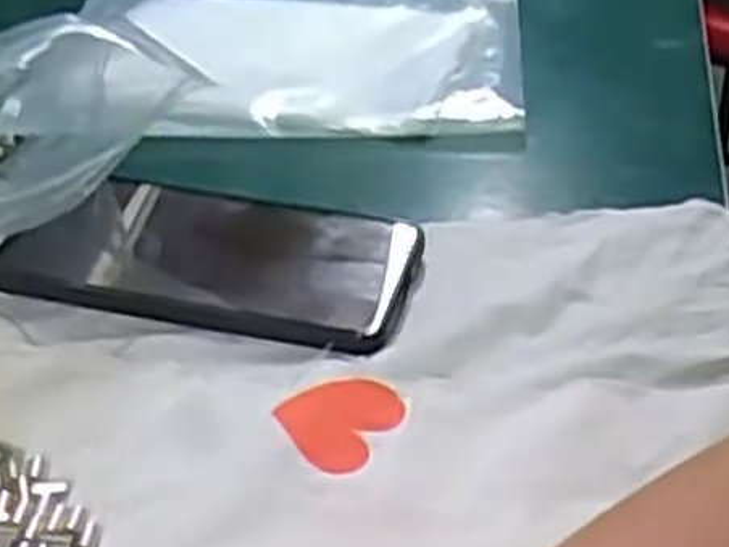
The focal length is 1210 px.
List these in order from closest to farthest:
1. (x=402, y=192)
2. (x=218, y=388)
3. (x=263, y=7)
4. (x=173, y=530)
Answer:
(x=173, y=530), (x=218, y=388), (x=402, y=192), (x=263, y=7)

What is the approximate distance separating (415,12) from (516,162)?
0.164 meters

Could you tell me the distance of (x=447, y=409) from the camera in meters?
0.420

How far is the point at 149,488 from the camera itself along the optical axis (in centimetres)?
40.0

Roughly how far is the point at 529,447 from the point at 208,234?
0.565 ft

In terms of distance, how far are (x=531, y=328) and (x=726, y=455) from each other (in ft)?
0.529

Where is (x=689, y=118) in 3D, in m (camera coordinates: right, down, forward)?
(0.163, -0.078, 0.600)

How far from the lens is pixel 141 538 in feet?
1.248

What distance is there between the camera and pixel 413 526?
37.6cm

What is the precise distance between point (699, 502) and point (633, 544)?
0.024m

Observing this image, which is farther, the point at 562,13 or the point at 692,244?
the point at 562,13

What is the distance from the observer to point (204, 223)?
1.673 ft

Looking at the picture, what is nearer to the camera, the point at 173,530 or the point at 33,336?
the point at 173,530

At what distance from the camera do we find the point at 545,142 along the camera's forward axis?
1.894ft

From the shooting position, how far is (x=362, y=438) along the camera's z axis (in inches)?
16.25

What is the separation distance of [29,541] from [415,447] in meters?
0.126

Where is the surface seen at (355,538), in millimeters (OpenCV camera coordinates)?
(-3, 82, 374)

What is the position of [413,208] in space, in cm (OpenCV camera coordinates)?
(2.2, -2.9, 54.9)

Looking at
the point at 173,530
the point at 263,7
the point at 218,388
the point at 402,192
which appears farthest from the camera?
the point at 263,7

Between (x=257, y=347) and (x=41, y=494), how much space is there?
98 mm

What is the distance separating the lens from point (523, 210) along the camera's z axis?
526 mm

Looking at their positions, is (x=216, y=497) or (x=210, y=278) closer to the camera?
(x=216, y=497)

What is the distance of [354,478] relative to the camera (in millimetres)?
399
